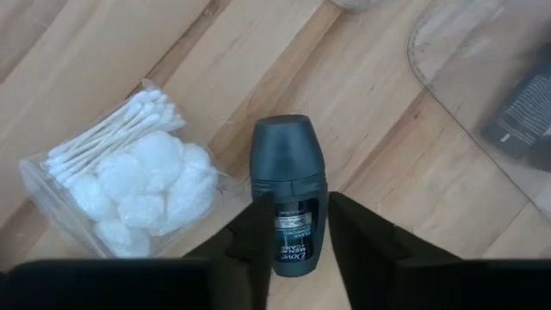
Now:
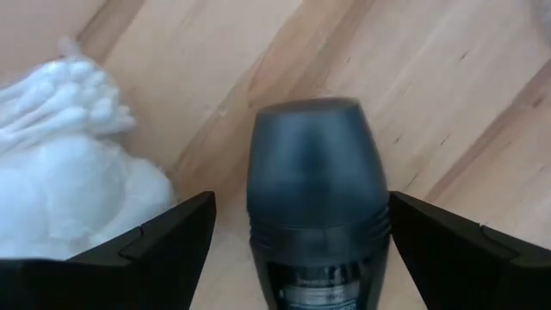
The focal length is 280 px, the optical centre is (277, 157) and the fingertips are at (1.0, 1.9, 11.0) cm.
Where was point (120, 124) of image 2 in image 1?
[177, 123]
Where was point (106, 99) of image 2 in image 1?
[168, 109]
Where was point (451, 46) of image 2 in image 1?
[365, 83]
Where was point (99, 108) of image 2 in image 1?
[165, 115]
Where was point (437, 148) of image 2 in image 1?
[360, 143]
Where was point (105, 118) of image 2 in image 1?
[169, 120]
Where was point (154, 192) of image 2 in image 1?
[200, 161]
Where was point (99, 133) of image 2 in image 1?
[167, 129]
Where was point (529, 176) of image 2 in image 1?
[415, 159]
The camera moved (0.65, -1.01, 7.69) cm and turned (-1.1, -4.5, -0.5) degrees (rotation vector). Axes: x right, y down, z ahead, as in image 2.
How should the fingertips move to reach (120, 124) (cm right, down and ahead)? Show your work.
Same point in image 1: (177, 123)
Lens distortion: small
Corrected for the turn = (177, 123) rotated by (1.1, 4.5, 0.5) degrees = (201, 118)
Disparity in x = 201 − 120 = 81 px
Pixels from centre = 201 − 277 = -76 px
Depth = (focal length × move right − pixels from centre × move ahead) ÷ disparity = (280 × 0.65 − (-76) × 7.69) ÷ 81 = (182 − (-584.44)) ÷ 81 = 766.44 ÷ 81 = 9.5 cm
Right of the camera = (x − centre x) × depth ÷ focal length = (120 − 277) × 9.5 ÷ 280 = -5.3 cm
Down from the camera = (y − centre y) × depth ÷ focal length = (124 − 157) × 9.5 ÷ 280 = -1.1 cm
From the fingertips = (right, down, depth) − fingertips = (-5.3, -1.1, 9.5) − (1.0, 1.9, 11.0) = (-6.3, -3.0, -1.5) cm
Would the fingertips close on that exact spot? no
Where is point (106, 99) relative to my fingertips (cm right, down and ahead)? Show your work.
Same point in image 1: (168, 109)
Lens distortion: small
Corrected for the turn = (168, 109) rotated by (1.1, 4.5, 0.5) degrees = (193, 104)
Disparity in x = 193 − 106 = 87 px
Pixels from centre = 193 − 277 = -84 px
Depth = (focal length × move right − pixels from centre × move ahead) ÷ disparity = (280 × 0.65 − (-84) × 7.69) ÷ 87 = (182 − (-645.96)) ÷ 87 = 827.96 ÷ 87 = 9.5 cm
Right of the camera = (x − centre x) × depth ÷ focal length = (106 − 277) × 9.5 ÷ 280 = -5.8 cm
Down from the camera = (y − centre y) × depth ÷ focal length = (99 − 157) × 9.5 ÷ 280 = -2.0 cm
From the fingertips = (right, down, depth) − fingertips = (-5.8, -2.0, 9.5) − (1.0, 1.9, 11.0) = (-6.8, -3.9, -1.5) cm
Would the fingertips close on that exact spot? no
